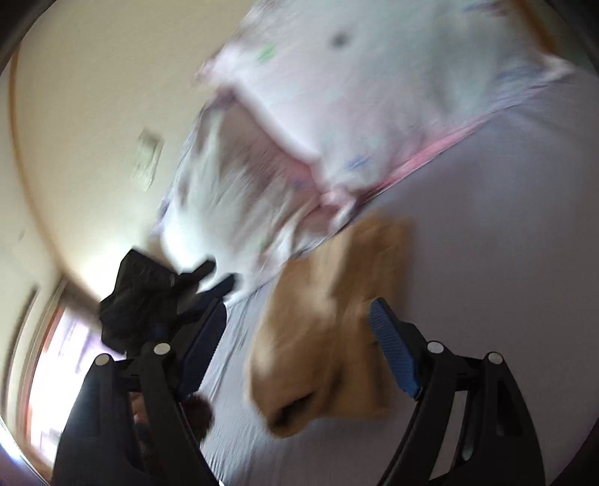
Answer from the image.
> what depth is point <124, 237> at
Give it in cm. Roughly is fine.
Roughly 79 centimetres from the viewpoint.
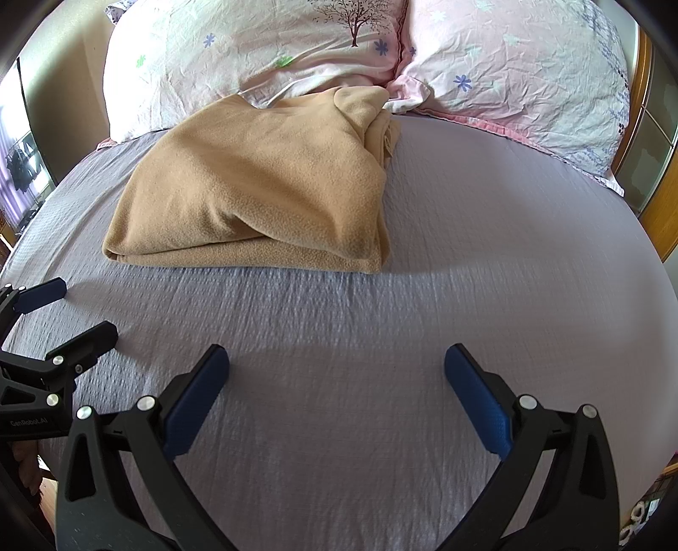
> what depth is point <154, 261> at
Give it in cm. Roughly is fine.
Roughly 14 centimetres from the viewpoint.
